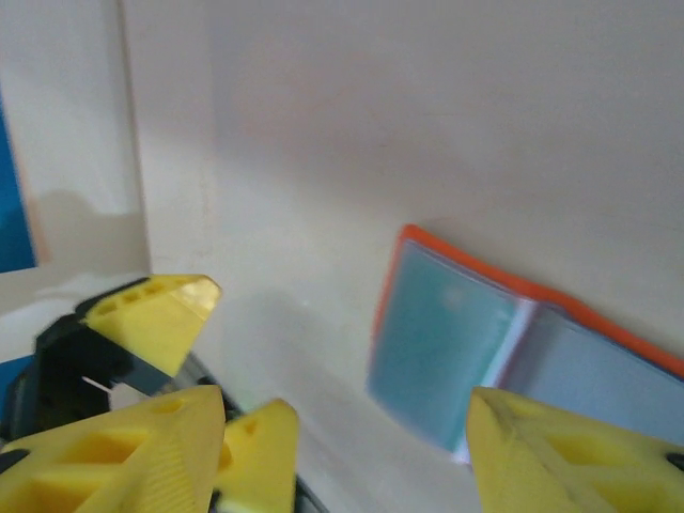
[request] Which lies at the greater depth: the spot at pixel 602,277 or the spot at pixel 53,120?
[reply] spot at pixel 53,120
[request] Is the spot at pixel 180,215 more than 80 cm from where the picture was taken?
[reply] No.
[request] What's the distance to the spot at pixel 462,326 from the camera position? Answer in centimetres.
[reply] 17.7
